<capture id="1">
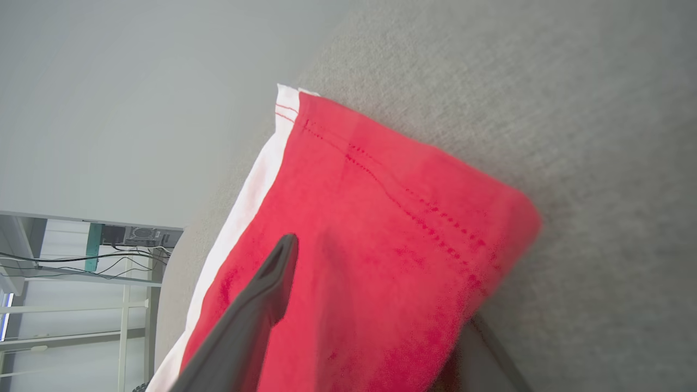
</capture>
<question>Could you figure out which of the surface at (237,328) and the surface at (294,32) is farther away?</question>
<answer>The surface at (294,32) is farther.</answer>
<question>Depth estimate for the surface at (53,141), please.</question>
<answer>501 mm from the camera.</answer>
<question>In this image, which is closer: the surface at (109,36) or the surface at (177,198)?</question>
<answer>The surface at (109,36) is in front.</answer>
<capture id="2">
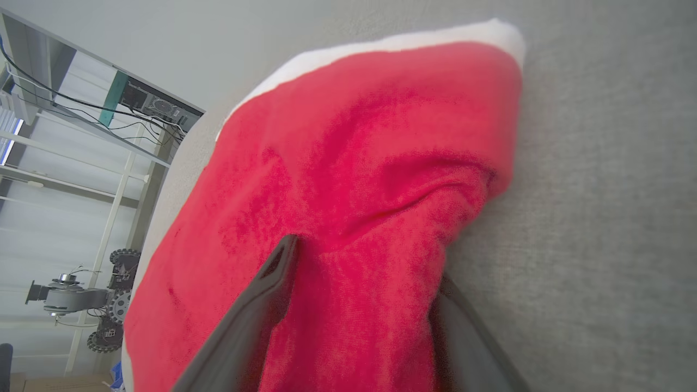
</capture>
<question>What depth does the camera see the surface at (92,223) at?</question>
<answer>1609 mm, roughly.</answer>
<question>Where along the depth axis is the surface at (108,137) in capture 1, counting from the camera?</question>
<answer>Estimated at 525 mm.</answer>
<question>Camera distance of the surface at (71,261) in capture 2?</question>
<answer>Roughly 1543 mm.</answer>
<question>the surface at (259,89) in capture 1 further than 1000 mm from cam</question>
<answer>No.</answer>
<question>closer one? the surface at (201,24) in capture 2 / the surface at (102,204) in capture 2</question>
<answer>Going with the surface at (201,24) in capture 2.</answer>
